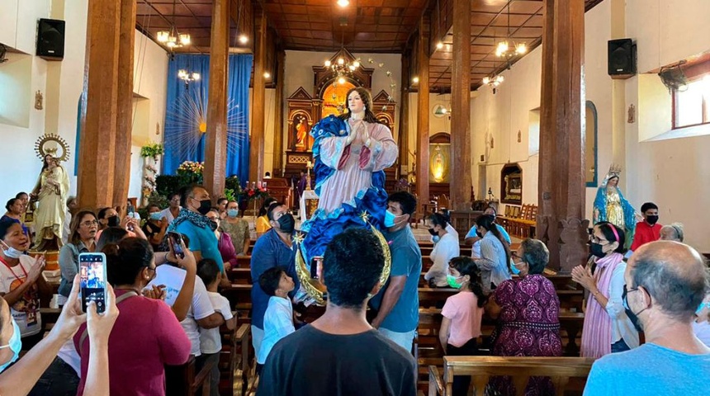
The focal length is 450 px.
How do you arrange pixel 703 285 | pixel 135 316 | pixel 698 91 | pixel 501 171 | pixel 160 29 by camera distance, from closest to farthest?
pixel 703 285, pixel 135 316, pixel 698 91, pixel 160 29, pixel 501 171

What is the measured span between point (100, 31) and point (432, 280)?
14.9 feet

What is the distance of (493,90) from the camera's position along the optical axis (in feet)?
60.3

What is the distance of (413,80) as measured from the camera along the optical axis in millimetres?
15922

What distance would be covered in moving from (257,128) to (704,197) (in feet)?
34.7

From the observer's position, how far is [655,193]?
28.7 feet

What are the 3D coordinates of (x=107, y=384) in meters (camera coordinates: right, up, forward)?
(-0.69, -0.52, 1.27)

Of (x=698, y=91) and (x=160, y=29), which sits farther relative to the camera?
(x=160, y=29)

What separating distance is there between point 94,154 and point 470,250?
522 cm

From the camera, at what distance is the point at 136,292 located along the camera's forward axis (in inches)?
67.9

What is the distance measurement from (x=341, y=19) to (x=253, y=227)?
26.6ft

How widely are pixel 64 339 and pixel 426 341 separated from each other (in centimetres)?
347

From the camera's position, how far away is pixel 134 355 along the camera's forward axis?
5.37 ft

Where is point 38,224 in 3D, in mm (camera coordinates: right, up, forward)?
(-5147, -436, 7387)

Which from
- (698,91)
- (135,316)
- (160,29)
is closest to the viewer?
(135,316)

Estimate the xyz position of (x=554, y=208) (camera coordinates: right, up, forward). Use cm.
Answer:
(267, -14, 609)

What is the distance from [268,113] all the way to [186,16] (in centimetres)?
497

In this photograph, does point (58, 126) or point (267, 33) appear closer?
point (58, 126)

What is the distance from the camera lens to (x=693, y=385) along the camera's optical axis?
3.47 feet

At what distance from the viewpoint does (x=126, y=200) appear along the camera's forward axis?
253 inches

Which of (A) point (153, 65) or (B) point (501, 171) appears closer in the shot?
(A) point (153, 65)

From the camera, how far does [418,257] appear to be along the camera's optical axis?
2.42 meters

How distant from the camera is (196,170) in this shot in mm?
10367
